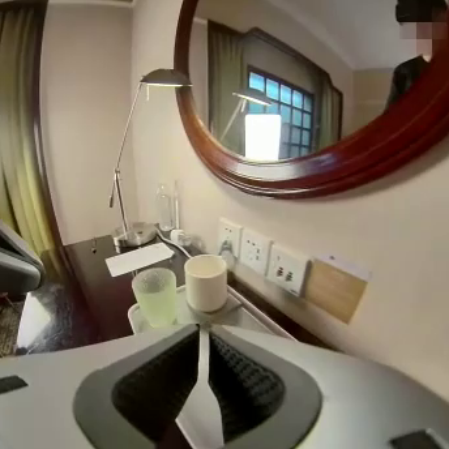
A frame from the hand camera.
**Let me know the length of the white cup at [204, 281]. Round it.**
0.12 m

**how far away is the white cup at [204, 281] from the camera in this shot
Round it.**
0.35 m

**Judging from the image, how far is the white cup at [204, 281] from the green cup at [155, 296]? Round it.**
0.09 m

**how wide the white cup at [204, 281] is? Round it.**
0.08 m

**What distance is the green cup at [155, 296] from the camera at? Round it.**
0.32 m

